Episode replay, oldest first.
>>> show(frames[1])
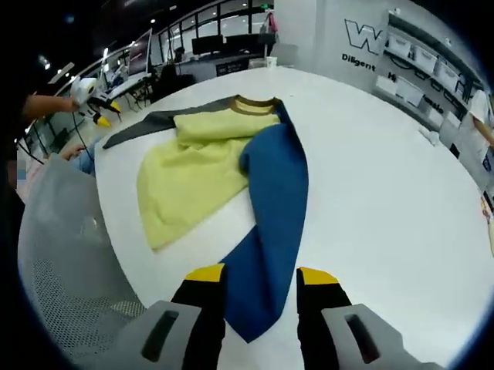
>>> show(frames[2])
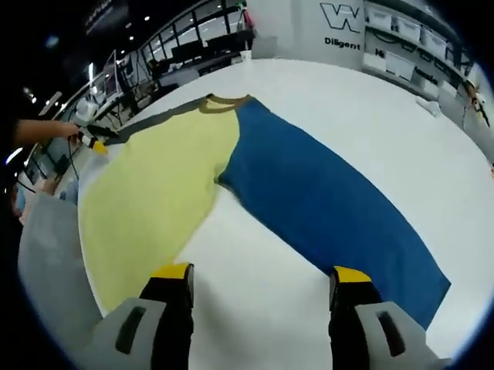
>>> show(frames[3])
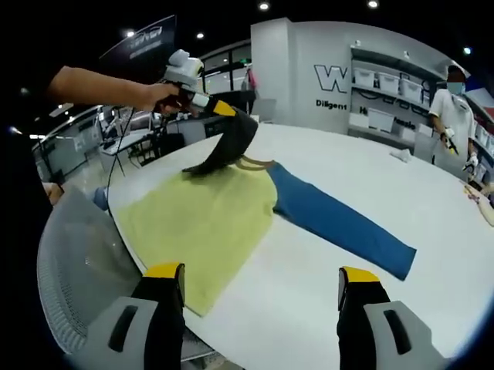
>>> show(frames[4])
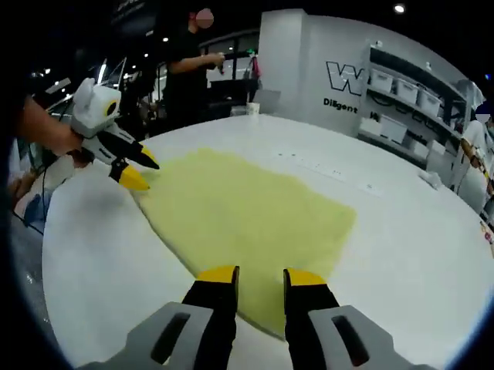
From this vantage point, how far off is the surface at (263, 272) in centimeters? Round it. 14 cm
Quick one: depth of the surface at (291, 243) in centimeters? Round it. 17 cm
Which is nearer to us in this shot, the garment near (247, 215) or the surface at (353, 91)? The garment near (247, 215)
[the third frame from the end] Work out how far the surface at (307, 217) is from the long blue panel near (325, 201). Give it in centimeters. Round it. 3 cm
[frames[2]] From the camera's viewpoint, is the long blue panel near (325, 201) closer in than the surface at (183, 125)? Yes
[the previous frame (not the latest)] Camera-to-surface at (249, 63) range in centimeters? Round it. 286 cm
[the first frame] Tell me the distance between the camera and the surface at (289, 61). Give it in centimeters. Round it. 166 cm
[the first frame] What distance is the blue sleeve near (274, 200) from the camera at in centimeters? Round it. 20 cm
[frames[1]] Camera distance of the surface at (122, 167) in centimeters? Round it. 27 cm
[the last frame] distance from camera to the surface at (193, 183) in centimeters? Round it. 26 cm
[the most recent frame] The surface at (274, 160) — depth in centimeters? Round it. 37 cm
